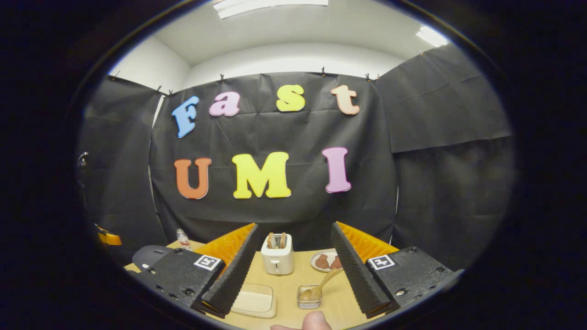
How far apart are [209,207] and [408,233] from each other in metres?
1.362

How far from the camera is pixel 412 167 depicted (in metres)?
0.733

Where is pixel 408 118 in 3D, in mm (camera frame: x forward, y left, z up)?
(703, -760, 368)

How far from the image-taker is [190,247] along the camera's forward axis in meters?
0.505

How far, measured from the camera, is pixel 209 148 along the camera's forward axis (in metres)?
0.843

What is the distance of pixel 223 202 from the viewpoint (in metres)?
0.829

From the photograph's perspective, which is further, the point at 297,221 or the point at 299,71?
the point at 299,71

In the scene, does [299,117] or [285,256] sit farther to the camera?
[299,117]

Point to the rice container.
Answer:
(252, 300)

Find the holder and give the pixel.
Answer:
[308, 297]

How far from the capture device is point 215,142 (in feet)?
2.802

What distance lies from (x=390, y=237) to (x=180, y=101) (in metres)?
2.121

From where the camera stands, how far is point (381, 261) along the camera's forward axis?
5.7cm

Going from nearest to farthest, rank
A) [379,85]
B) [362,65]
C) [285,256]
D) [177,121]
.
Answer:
1. [285,256]
2. [177,121]
3. [379,85]
4. [362,65]

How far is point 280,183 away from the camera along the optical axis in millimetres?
891

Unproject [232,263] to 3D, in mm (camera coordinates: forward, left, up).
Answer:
(69, 40, -70)

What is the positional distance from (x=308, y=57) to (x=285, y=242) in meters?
1.644

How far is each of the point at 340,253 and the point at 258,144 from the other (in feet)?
2.874

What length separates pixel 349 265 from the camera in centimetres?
7.9
